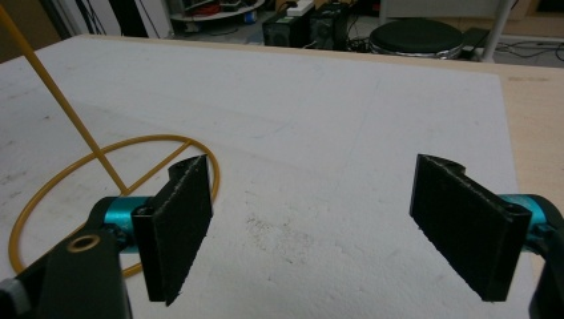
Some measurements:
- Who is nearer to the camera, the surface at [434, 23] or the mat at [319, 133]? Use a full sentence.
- Between the surface at [434, 23] and the mat at [319, 133], the one more in the foreground is the mat at [319, 133].
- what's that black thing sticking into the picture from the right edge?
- it's one of the gripper's fingers, with a dark pad on it and a bit of teal.
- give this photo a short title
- open gripper over a white work surface
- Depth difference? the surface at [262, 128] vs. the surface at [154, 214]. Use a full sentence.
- The offset in depth of the surface at [262, 128] relative to the surface at [154, 214] is 22.8 centimetres.
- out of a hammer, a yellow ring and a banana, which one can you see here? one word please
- ring
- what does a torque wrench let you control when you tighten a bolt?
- how much torque you apply
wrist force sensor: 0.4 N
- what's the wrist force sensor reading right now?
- 0.4 N
